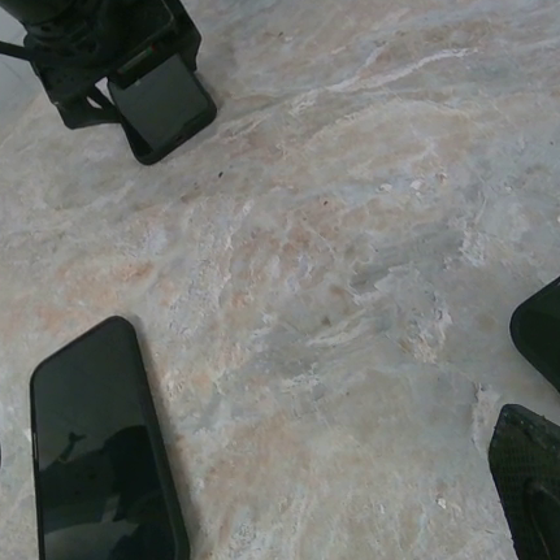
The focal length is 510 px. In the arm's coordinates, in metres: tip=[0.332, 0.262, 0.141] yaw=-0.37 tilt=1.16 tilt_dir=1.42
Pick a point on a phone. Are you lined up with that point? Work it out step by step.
Phone: at (107, 500)
Where the gripper would land, going straight down: (403, 533)
Error right in the picture ≈ -0.135 m
Error up in the picture ≈ 0.021 m
Picture right, in the arm's axes = (cos(yaw), sin(yaw)) = (cos(-0.37), sin(-0.37)) = (0.932, -0.362)
Picture up, in the arm's axes = (-sin(yaw), cos(yaw)) = (0.362, 0.932)
Move = error right · picture right + error up · picture up = -0.135 · (0.932, -0.362) + 0.021 · (0.362, 0.932) = (-0.118, 0.068) m
Target = tip + move = (0.332, 0.262) + (-0.118, 0.068) = (0.214, 0.330) m
Length of the move = √((-0.118)² + 0.068²) = 0.136 m
Lined up (within 0.02 m)? 0.136 ≥ 0.02, so no
